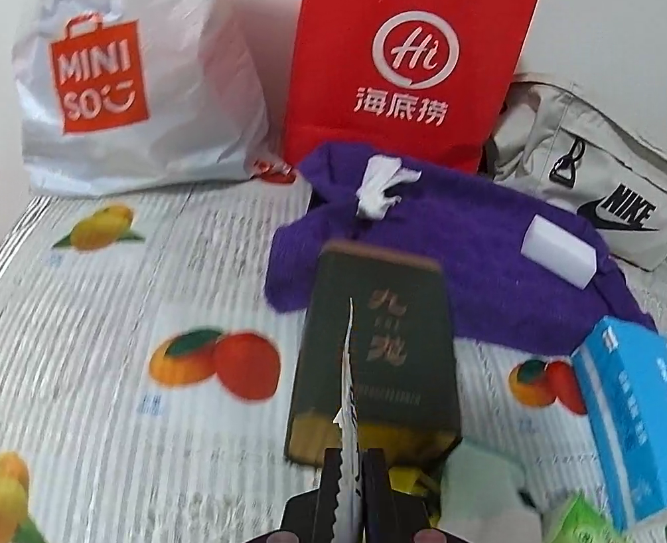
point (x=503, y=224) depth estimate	17.0 inches
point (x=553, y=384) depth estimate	10.9 inches
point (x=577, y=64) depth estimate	18.6 inches
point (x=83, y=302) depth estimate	10.2 inches
